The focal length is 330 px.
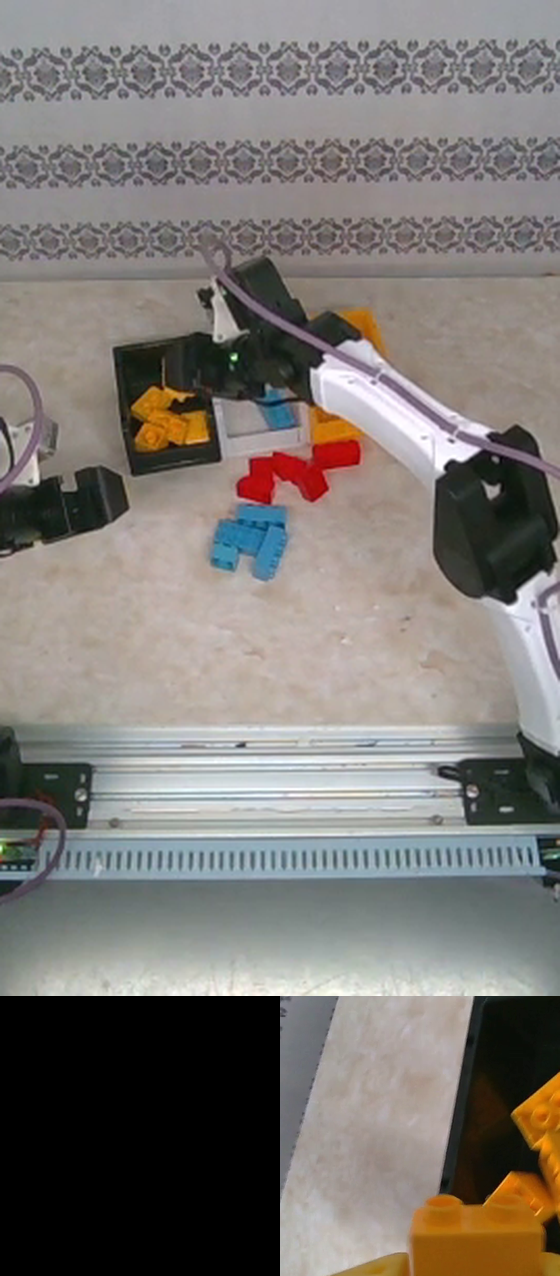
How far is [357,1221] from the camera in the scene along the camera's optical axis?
0.388 meters

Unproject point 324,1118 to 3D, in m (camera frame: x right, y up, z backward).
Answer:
(-0.129, 0.023, -0.475)

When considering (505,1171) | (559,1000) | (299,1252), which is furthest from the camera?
(299,1252)

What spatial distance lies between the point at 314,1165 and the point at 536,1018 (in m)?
0.364

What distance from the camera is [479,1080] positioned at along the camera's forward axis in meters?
0.206

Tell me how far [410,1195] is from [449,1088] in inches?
4.45

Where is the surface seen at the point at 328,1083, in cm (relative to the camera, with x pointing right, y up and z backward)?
(-12.5, 7.2, -48.2)

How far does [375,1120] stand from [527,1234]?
33.1 centimetres

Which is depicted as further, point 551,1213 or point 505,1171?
point 505,1171

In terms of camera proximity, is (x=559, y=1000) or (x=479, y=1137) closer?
(x=559, y=1000)

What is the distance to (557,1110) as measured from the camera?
21.4cm

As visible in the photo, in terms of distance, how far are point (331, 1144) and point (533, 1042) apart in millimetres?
302

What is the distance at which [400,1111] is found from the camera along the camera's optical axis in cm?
36.4

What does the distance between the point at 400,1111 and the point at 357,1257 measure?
17.1 centimetres

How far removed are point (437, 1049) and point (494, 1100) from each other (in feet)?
0.452

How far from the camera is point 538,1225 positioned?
0.248 feet

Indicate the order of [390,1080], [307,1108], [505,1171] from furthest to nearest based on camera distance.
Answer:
[307,1108] → [390,1080] → [505,1171]

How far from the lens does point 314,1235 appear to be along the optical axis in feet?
1.471

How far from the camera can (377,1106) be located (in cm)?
39.3

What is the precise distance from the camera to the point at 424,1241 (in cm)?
7.6

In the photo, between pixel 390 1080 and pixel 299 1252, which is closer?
pixel 390 1080

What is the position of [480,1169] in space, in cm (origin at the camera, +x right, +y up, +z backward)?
(4.1, -2.3, -21.7)

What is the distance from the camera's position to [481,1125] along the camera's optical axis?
0.212 m
